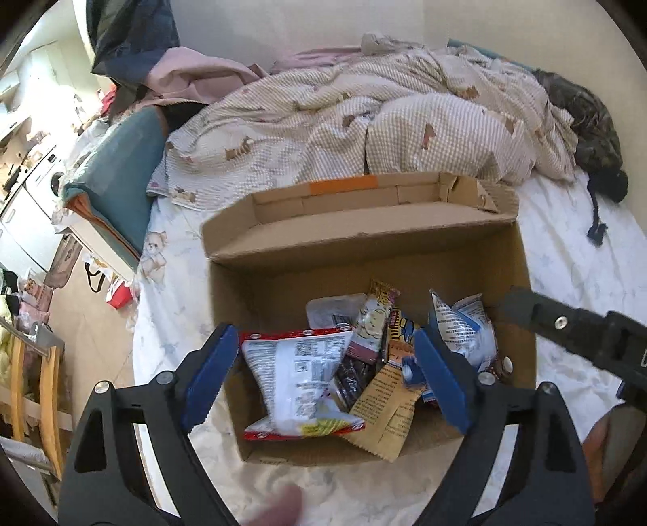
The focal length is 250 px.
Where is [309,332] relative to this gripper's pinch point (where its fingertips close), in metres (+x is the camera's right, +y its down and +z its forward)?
(-0.013, 0.028, 0.075)

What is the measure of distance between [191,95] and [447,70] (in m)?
0.762

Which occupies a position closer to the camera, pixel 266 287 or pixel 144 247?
pixel 266 287

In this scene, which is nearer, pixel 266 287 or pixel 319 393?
pixel 319 393

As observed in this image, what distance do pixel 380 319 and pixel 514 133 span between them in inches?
16.04

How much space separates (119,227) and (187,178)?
212 mm

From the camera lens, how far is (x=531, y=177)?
1.348 feet

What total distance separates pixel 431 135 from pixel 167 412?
1.486ft

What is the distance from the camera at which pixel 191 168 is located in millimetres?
521

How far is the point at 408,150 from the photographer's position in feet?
1.236

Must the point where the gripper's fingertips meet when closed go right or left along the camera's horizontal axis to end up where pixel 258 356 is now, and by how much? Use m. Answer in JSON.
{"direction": "left", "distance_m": 0.054}

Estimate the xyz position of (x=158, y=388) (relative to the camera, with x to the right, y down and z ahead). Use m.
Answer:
(-0.055, 0.043, 0.061)

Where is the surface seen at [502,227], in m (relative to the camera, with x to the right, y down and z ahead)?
(0.170, -0.031, 0.194)

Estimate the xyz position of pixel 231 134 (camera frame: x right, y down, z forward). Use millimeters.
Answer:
(-219, -294, 504)

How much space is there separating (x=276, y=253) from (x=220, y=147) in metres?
0.446

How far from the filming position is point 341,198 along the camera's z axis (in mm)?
350

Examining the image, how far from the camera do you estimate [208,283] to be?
0.183 meters

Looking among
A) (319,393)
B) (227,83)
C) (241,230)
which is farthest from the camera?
(227,83)

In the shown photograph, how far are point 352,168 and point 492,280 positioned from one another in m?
0.309

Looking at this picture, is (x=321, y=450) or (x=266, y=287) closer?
(x=321, y=450)

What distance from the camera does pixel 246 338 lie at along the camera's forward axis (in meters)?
0.210

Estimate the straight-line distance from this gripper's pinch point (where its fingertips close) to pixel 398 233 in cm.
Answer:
10.1

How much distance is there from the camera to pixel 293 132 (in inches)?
19.60

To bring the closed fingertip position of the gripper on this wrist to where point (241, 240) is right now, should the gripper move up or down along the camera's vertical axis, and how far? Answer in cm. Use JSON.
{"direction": "up", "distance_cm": 5.2}

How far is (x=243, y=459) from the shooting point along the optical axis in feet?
0.501

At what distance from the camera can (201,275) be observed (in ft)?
1.233

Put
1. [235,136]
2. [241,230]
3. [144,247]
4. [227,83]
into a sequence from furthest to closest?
[227,83] > [235,136] > [144,247] > [241,230]
